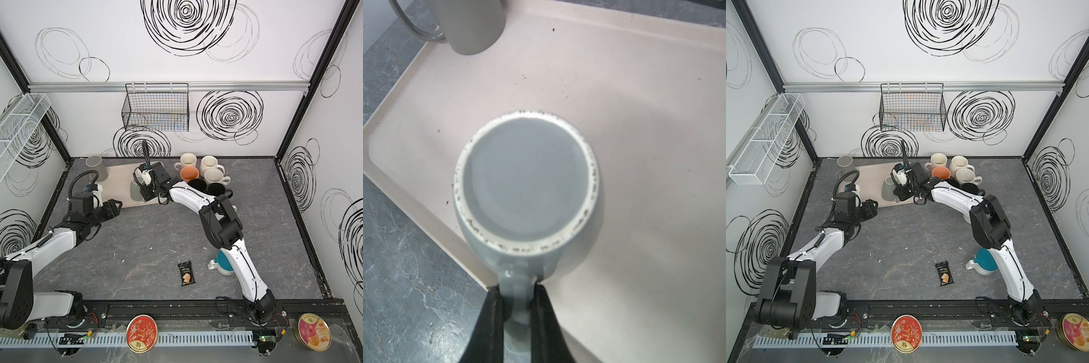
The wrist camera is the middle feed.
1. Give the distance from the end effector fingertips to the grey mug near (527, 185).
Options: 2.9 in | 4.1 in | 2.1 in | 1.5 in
2.1 in
